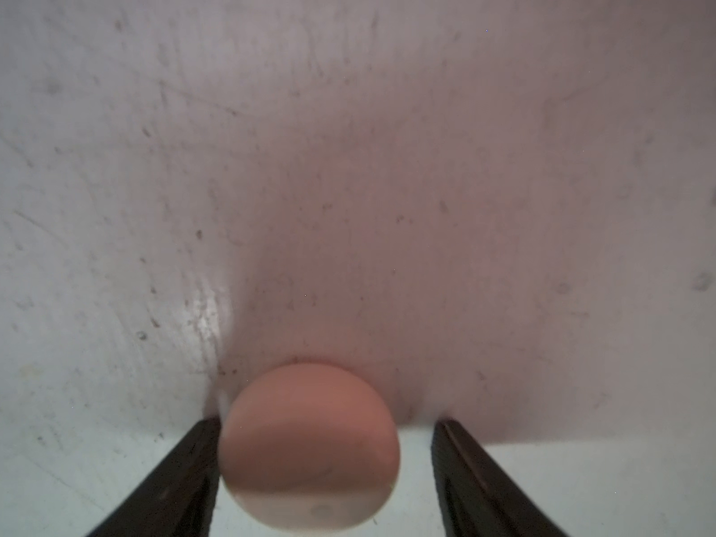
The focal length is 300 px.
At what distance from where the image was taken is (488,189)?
71 millimetres

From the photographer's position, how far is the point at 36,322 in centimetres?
7.5

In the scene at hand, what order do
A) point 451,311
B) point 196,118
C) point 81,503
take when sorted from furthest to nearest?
point 81,503 > point 451,311 > point 196,118

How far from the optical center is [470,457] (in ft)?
0.27

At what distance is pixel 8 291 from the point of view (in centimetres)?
7.2

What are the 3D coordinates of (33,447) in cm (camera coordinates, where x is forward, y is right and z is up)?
(9.3, -11.0, -5.7)

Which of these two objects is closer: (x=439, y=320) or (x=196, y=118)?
(x=196, y=118)

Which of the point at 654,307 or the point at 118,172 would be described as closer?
the point at 118,172

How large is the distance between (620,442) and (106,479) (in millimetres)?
174

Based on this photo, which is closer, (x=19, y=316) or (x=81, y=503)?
(x=19, y=316)

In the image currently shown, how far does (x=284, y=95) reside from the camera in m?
0.06

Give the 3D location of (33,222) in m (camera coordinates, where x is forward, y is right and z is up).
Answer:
(0.066, -0.078, 0.010)

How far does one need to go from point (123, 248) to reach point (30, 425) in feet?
0.24

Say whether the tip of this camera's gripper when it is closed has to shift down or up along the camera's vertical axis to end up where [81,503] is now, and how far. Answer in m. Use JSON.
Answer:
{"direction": "down", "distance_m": 0.031}

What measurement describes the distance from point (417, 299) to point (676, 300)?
0.07 meters

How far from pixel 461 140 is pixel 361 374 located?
2.46 inches

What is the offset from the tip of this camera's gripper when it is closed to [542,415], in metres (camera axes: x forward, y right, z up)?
(0.003, 0.064, 0.008)

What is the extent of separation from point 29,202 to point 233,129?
0.171 ft

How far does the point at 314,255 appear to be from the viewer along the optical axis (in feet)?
0.24

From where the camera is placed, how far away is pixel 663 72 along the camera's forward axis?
6.5 cm

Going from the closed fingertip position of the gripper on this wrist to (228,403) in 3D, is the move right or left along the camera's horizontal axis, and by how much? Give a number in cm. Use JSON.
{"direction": "left", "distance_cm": 3.2}

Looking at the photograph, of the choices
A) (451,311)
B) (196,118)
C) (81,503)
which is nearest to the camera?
(196,118)

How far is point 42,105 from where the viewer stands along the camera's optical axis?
58mm

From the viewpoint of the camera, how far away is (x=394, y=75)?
61 millimetres

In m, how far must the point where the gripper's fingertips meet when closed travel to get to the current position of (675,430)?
0.11

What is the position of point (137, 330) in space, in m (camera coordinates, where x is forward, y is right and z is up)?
(0.079, -0.061, -0.016)
